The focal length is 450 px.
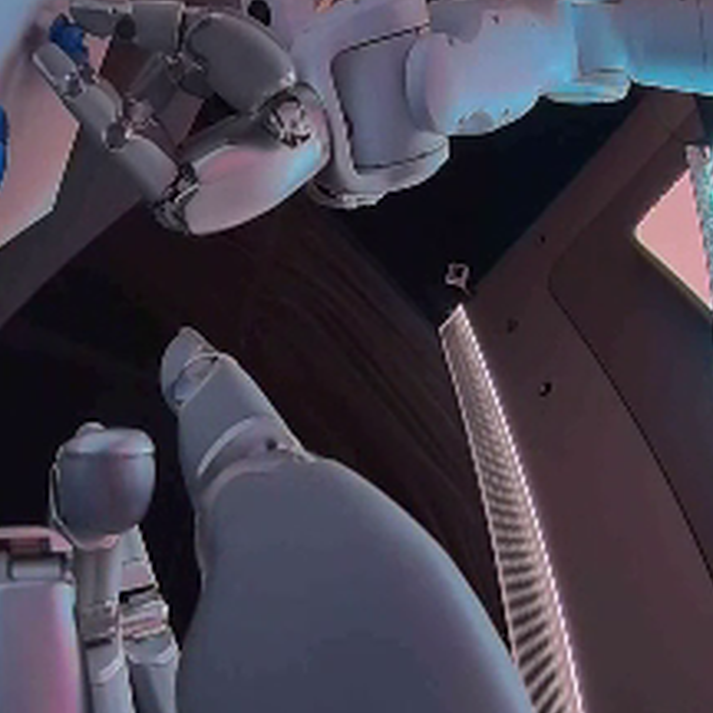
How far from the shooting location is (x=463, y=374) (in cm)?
321.5

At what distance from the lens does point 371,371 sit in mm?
1982

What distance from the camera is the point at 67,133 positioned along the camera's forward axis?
0.285m

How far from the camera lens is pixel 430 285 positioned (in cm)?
355.4

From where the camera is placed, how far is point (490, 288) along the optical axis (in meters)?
3.525

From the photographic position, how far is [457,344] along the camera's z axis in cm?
342.5
